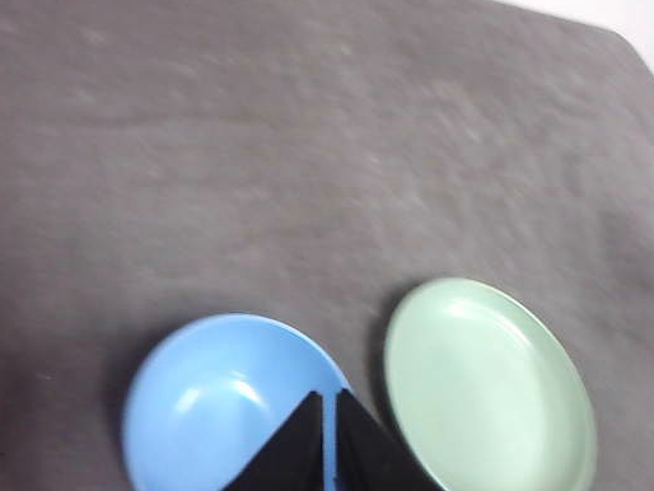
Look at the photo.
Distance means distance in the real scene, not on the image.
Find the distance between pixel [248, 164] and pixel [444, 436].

Straight line: 27.1 cm.

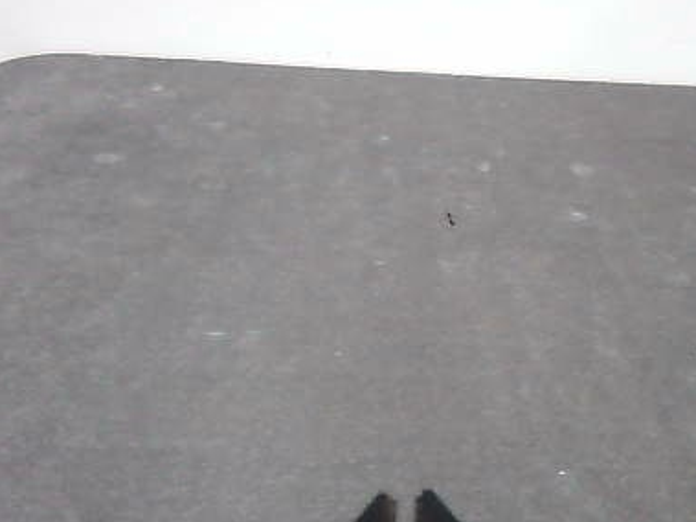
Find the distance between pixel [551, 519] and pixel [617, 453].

Straight line: 4.7 cm.

